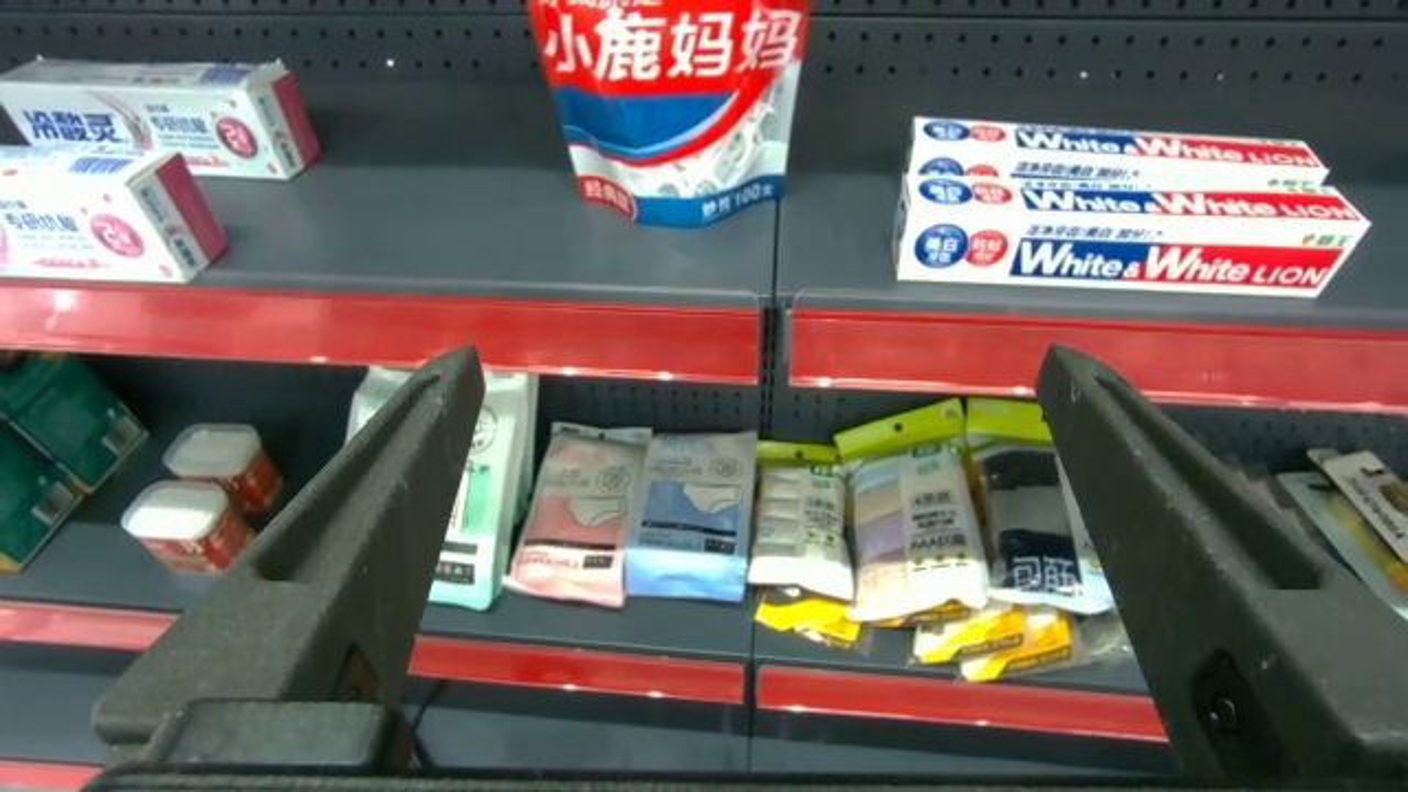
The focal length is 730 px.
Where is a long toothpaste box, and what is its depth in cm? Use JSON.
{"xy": [104, 212], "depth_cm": 37.3}
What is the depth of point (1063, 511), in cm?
65.5
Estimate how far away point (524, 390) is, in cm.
74.7
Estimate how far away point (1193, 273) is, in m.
0.363
